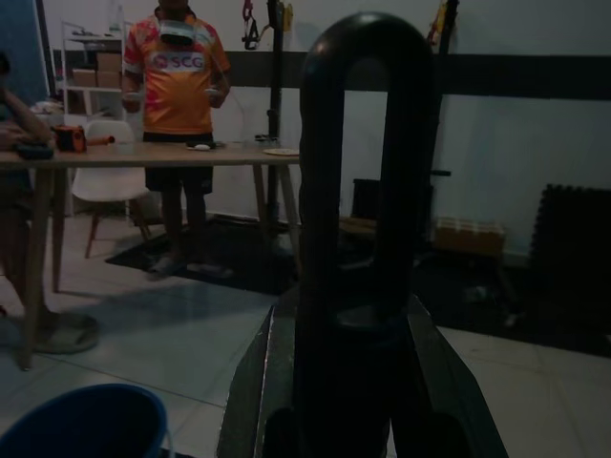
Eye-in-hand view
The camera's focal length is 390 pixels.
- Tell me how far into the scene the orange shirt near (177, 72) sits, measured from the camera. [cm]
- Around 167.6 cm.
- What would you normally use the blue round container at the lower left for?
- It looks like a bucket, normally used for holding or carrying water or other stuff.
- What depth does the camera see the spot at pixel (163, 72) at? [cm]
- It's about 166.9 cm away.
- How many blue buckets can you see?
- There is one blue bucket.
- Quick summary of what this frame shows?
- A dim room with a tiled floor, a wooden table with people by it, a blue bucket at the lower left, and a dark looped gripper part in the foreground.
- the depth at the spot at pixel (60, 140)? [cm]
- Looks like 131.8 cm.
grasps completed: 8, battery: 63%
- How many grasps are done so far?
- 8 grasps are completed.
